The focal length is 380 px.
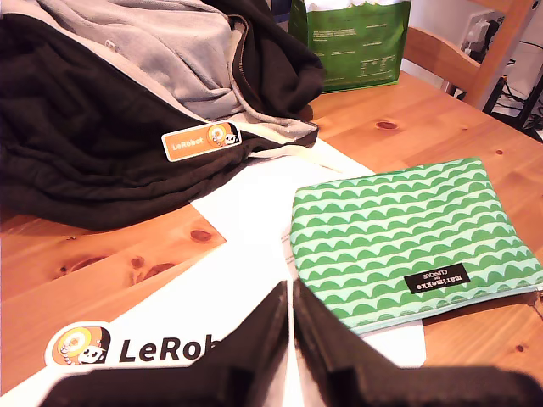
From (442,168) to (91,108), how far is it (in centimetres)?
38.4

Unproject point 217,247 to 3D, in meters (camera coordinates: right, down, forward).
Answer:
(-0.061, 0.040, 0.394)

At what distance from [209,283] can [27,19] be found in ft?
1.061

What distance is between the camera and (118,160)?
46.4cm

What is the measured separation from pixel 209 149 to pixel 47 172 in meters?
0.185

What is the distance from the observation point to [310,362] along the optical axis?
0.093 metres

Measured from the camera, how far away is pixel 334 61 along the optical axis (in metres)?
0.589

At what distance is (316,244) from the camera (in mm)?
355

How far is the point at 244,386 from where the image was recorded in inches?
2.61

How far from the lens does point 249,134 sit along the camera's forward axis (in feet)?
1.692

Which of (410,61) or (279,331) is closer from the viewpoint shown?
(279,331)

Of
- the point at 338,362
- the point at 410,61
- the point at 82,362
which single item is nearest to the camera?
the point at 338,362

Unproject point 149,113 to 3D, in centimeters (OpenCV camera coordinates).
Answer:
(-15.2, -11.3, 46.0)

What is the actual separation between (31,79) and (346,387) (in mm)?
450

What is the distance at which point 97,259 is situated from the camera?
1.246ft

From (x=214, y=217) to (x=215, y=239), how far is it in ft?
0.103

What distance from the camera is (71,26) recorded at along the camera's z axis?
1.385ft

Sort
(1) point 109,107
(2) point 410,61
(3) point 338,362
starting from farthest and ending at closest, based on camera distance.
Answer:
1. (2) point 410,61
2. (1) point 109,107
3. (3) point 338,362

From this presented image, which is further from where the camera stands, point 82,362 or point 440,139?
point 440,139

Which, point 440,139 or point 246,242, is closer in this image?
point 246,242

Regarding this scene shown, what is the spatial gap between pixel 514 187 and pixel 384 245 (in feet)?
0.728

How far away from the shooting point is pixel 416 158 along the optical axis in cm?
50.9

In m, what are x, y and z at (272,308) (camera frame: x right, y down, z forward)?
(-0.001, 0.028, 0.108)
